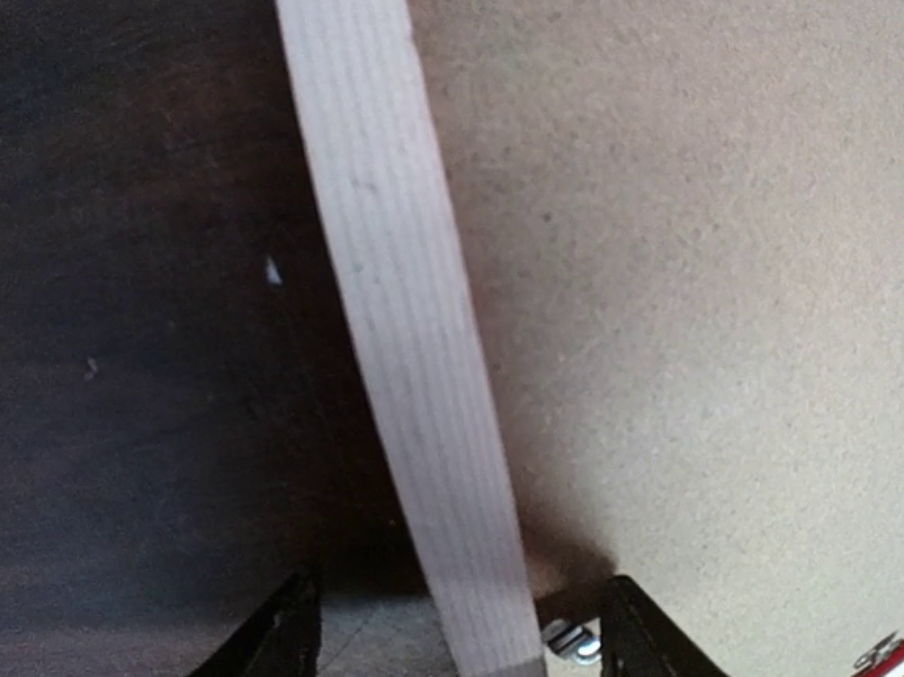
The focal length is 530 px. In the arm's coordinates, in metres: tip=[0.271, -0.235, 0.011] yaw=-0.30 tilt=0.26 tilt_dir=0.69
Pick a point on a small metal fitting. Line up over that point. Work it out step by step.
Small metal fitting: at (569, 640)
Spot straight below the gripper: (460, 604)
Error right in the image ≈ 0.025 m
Error up in the image ≈ -0.017 m
Image right, in the arm's axes = (cos(yaw), sin(yaw)) = (cos(-0.30), sin(-0.30)) = (0.955, -0.296)
Image up, in the arm's axes = (-sin(yaw), cos(yaw)) = (0.296, 0.955)
Move = error right · image right + error up · image up = 0.025 · (0.955, -0.296) + (-0.017) · (0.296, 0.955) = (0.019, -0.024) m
Goal = tip + move = (0.271, -0.235) + (0.019, -0.024) = (0.290, -0.259) m
Length of the move = √(0.019² + (-0.024)²) = 0.031 m
Lined up before moving (within 0.02 m)? 0.031 ≥ 0.02, so no
